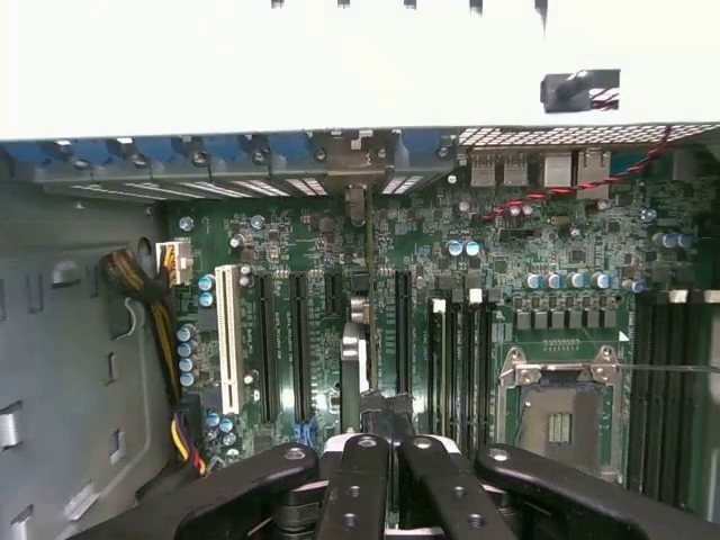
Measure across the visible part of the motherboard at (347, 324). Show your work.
Actual size ≈ 27.5 cm
Endpoints: (178, 329), (639, 318)
Size in pixels = √((639 - 178)² + (329 - 318)²) = 461 px
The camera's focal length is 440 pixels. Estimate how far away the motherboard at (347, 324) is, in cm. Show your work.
Distance = focal length · actual size / size in pixels = 440 · 27.5 / 461 = 26.2 cm
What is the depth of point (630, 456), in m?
0.27
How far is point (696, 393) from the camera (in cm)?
26.9
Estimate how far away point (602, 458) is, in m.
0.27
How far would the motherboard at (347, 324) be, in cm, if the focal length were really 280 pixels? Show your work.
Distance = focal length · actual size / size in pixels = 280 · 27.5 / 461 = 16.7 cm
